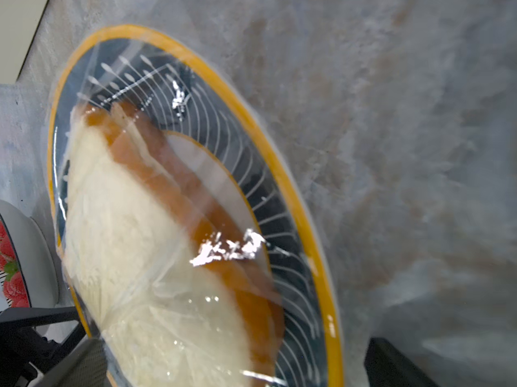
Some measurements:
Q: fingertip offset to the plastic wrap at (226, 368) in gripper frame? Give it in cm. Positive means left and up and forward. [+0.6, -1.3, +0.3]
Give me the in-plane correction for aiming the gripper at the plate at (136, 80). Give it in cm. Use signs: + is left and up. [+4.8, +7.6]
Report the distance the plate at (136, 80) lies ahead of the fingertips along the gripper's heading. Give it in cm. 7.0
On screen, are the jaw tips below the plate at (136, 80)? yes
